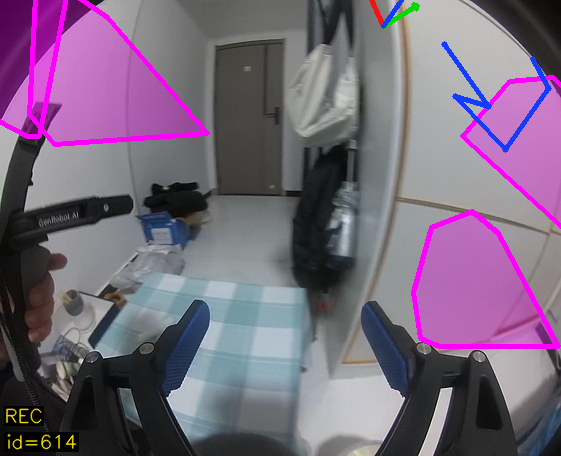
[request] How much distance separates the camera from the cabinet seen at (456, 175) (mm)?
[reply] 317 millimeters.
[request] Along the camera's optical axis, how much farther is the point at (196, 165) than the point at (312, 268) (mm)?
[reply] 1523 millimeters.
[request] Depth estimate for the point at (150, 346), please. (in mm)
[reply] 70 millimeters.
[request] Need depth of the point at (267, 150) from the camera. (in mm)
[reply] 2372 millimeters.
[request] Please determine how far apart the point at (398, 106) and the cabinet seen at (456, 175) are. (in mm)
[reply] 183 millimeters.
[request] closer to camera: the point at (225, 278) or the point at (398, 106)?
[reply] The point at (398, 106).
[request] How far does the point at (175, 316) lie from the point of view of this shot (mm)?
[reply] 430 millimeters.
